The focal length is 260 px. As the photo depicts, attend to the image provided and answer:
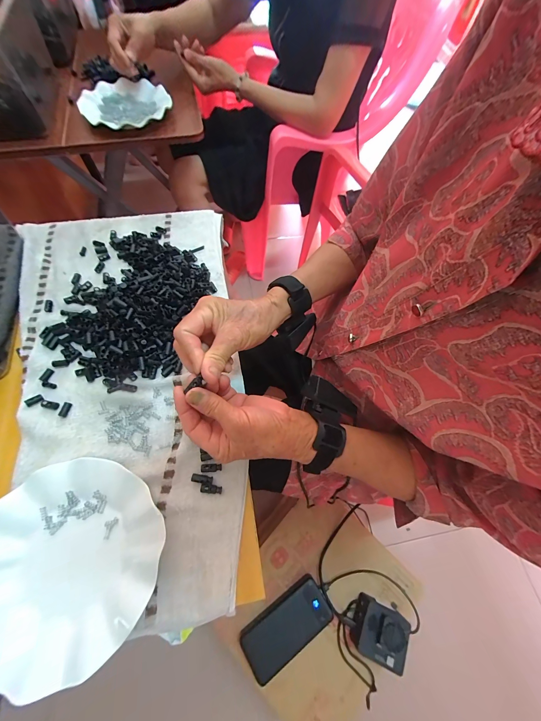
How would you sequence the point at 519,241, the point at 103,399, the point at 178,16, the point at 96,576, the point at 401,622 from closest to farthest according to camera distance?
the point at 519,241 < the point at 96,576 < the point at 103,399 < the point at 401,622 < the point at 178,16

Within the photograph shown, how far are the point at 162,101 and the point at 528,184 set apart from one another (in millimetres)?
723

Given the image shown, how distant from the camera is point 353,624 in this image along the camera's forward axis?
1.510 ft

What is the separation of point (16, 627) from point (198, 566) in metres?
0.168

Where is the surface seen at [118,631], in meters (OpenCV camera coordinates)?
(-0.139, 0.248, 0.238)

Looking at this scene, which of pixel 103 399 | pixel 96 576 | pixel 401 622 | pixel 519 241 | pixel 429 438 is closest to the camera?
pixel 519 241

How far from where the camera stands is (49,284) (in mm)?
415

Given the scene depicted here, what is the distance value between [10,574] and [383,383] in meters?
0.426

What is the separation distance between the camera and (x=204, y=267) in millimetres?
438

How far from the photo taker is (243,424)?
252mm

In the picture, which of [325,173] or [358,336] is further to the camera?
[325,173]

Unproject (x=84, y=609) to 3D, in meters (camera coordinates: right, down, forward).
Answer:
(-0.179, 0.240, 0.251)

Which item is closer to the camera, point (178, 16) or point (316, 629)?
point (316, 629)

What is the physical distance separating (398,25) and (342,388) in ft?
3.108

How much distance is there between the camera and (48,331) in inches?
14.70

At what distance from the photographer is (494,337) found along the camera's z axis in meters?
0.180

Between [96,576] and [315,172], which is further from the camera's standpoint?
[315,172]

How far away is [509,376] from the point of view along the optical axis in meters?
0.177

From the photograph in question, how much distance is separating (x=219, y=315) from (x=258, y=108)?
71.1cm

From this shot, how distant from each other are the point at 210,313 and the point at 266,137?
0.701 meters

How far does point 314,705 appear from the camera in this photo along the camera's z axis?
430 millimetres

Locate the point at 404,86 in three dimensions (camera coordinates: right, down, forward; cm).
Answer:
(31.9, -65.2, 61.9)

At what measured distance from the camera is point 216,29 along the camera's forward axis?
26.46 inches
